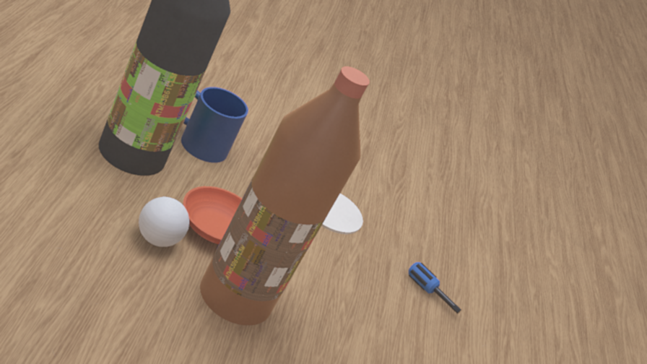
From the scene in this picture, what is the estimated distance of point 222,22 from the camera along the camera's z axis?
1.00m

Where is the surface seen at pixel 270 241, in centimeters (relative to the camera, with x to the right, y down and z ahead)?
(-5.5, 6.1, 90.9)

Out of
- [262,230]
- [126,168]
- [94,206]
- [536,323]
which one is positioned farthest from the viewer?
[536,323]

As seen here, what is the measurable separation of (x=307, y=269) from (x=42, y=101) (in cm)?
40.2

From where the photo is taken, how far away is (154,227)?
98.3 cm

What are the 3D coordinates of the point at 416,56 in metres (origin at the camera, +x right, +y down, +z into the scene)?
(0.188, -0.254, 1.791)

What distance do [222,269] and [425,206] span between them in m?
0.48

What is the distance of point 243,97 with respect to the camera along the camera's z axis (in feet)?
4.47

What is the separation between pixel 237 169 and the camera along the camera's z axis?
1207 millimetres

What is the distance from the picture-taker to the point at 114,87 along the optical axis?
1231mm

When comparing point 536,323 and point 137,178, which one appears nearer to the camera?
point 137,178

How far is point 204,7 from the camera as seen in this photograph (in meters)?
0.98

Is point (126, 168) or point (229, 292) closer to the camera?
point (229, 292)

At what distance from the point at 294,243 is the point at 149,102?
10.49 inches

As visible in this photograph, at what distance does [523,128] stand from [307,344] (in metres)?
0.90

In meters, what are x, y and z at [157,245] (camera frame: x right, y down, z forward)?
(-0.188, 0.073, 1.005)

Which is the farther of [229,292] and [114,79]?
[114,79]

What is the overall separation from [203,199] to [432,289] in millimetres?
322

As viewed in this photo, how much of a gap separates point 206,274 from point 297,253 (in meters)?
0.12

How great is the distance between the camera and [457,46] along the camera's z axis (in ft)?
6.36

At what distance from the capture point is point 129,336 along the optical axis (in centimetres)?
89.5

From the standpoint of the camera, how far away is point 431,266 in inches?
48.35

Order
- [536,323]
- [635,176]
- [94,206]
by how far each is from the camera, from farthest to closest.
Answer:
1. [635,176]
2. [536,323]
3. [94,206]
